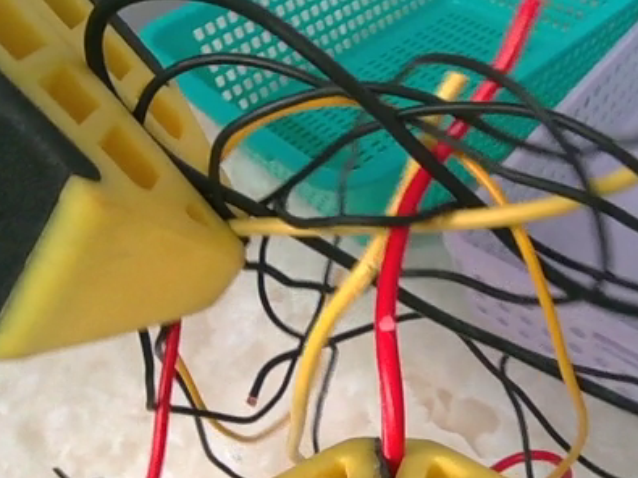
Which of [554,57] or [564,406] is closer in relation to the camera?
[564,406]

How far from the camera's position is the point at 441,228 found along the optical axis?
0.10 meters

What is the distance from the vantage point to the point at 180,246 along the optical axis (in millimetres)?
101

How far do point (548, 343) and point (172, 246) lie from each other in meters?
0.28

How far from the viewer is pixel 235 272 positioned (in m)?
0.12

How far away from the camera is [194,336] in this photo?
1.381ft

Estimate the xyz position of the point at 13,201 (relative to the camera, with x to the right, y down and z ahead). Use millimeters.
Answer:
(-39, -5, 86)

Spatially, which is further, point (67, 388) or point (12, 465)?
point (67, 388)

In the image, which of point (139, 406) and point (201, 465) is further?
point (139, 406)

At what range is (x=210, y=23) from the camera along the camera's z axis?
50.6cm

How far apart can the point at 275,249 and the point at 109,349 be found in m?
0.13

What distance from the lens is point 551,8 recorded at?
54.6 centimetres

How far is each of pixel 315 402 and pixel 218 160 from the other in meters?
0.28

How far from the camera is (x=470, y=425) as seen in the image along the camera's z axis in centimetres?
34.2

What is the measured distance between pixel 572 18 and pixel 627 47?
13.5 cm

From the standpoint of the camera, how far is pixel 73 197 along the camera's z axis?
86 millimetres

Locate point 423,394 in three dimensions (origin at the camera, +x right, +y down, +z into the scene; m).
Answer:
(0.060, 0.089, 0.360)
